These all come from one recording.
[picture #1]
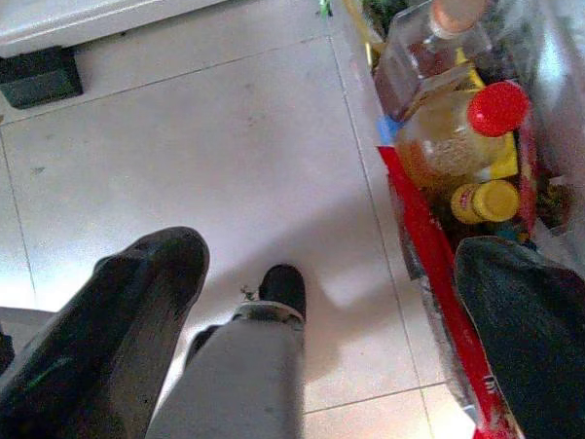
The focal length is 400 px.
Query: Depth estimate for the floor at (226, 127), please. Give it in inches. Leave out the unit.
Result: 25.2
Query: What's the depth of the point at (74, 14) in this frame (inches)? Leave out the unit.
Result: 22.4
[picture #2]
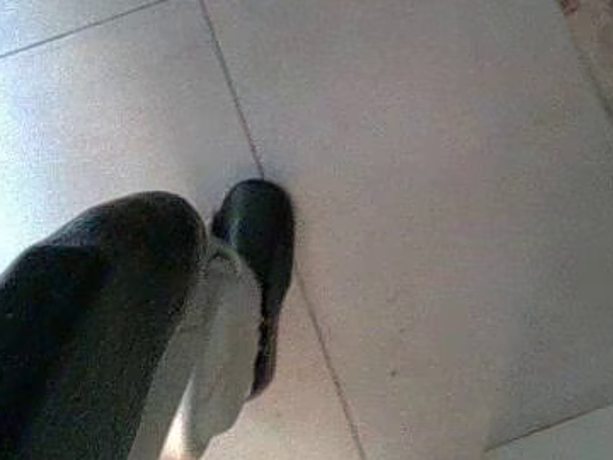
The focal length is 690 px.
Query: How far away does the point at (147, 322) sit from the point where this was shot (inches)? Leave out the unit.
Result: 3.5
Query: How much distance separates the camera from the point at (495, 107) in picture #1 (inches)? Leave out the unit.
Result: 10.0
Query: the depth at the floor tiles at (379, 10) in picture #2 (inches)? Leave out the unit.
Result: 24.1
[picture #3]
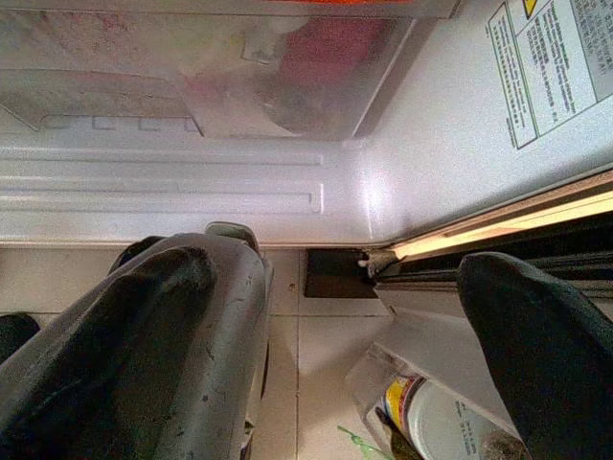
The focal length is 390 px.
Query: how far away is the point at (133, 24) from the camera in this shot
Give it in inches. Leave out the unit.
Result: 9.7
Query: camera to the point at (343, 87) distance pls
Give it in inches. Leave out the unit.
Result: 12.7
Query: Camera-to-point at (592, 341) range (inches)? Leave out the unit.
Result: 2.4
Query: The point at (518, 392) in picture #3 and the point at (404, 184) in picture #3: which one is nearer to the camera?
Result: point at (518, 392) in picture #3
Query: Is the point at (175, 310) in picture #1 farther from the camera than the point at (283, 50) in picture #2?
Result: No
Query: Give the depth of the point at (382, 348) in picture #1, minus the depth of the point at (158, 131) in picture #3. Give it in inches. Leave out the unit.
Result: 8.9
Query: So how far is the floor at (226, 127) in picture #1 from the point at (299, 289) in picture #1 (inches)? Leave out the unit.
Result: 11.3
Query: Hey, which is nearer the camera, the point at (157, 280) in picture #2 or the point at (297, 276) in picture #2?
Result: point at (157, 280) in picture #2
